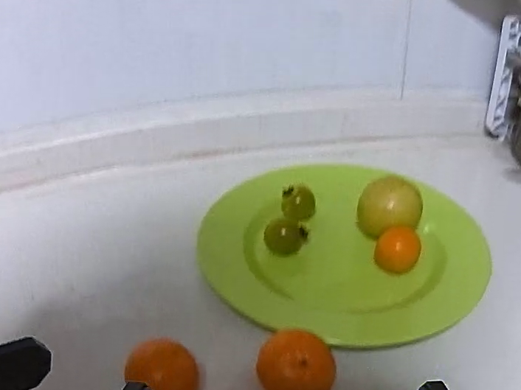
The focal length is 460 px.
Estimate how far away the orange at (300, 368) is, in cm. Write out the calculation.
Physical size: about 4.1 cm
Edge pixels: (257, 359), (335, 375)
Size in the image = sqrt((335 - 257)^2 + (375 - 359)^2) = 80 px
Depth = focal length * physical size / size in the image = 460 * 4.1 / 80 = 23.6 cm
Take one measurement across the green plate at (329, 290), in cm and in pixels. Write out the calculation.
Physical size: about 21.4 cm
Edge pixels: (205, 216), (484, 291)
Size in the image = sqrt((484 - 205)^2 + (291 - 216)^2) = 289 px
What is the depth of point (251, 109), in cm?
47.0
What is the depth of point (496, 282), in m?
0.321
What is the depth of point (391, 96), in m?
0.505
